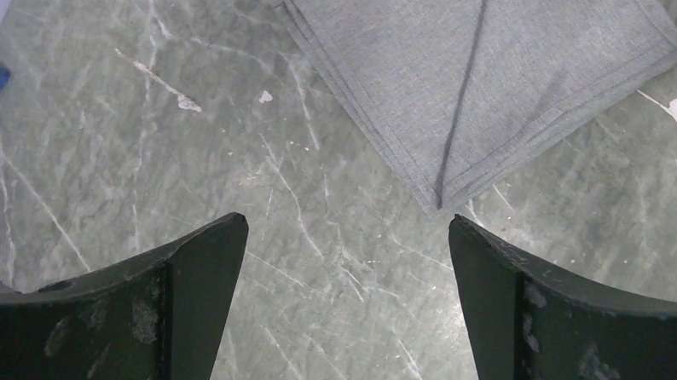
- camera to the cloth @ (471, 60) distance pls
[cm] Roughly is fine.
- ~32 cm.
- Q: lateral offset of the small white scrap @ (676, 109) from the end effector's fingertips. [cm] Roughly is fine.
- Right: 27 cm.
- The cloth @ (471, 60) is on the left or the right of the end effector?
- Right.
- How much reach is still needed along the approach axis to get level with the small white scrap @ (676, 109)? [cm] Roughly is fine.
- ~16 cm.
